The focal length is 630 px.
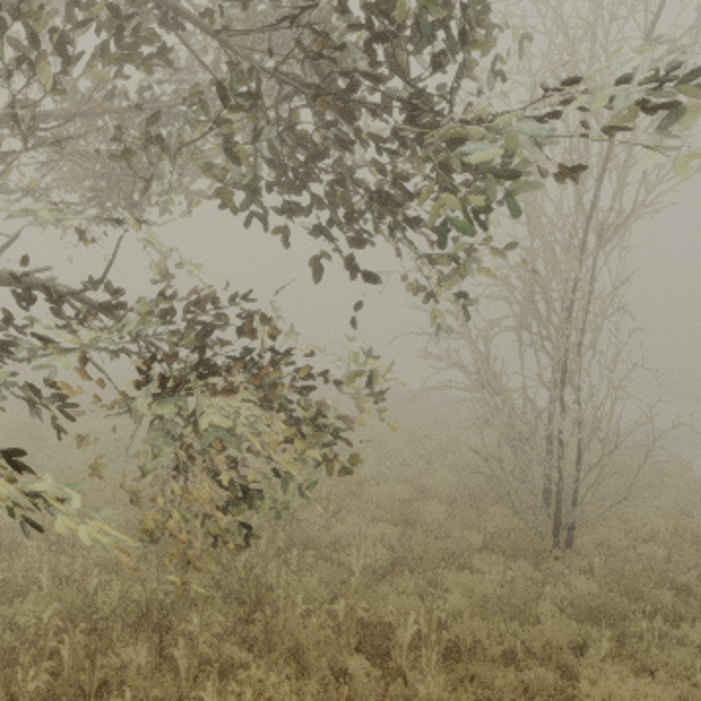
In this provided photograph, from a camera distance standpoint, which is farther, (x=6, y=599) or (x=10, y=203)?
(x=6, y=599)

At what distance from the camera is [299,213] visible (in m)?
6.13

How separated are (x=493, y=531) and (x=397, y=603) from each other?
14.5 feet

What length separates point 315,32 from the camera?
13.3 feet

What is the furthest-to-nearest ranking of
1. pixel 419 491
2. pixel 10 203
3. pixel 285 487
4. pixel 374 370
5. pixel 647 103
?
pixel 419 491, pixel 374 370, pixel 285 487, pixel 10 203, pixel 647 103

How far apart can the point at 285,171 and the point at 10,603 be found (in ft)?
19.2

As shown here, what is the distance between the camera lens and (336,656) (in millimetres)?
6868

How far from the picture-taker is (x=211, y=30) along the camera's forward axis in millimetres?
5175

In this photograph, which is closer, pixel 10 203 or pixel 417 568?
pixel 10 203

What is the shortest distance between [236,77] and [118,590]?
217 inches

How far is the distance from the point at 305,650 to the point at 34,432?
38.1ft

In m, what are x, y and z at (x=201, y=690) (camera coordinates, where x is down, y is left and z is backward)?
(2.95, 1.35, -5.62)

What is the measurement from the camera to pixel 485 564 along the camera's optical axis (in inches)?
385

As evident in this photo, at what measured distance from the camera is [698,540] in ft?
39.9

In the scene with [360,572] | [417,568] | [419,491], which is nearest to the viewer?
[360,572]

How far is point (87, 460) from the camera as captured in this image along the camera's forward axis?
13.0 metres

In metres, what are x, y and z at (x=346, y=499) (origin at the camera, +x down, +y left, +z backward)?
(2.82, 0.18, -12.48)

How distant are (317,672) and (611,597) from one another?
4.21 metres

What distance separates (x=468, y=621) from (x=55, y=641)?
174 inches

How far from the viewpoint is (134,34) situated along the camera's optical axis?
15.4ft

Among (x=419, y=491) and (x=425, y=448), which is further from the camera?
(x=425, y=448)
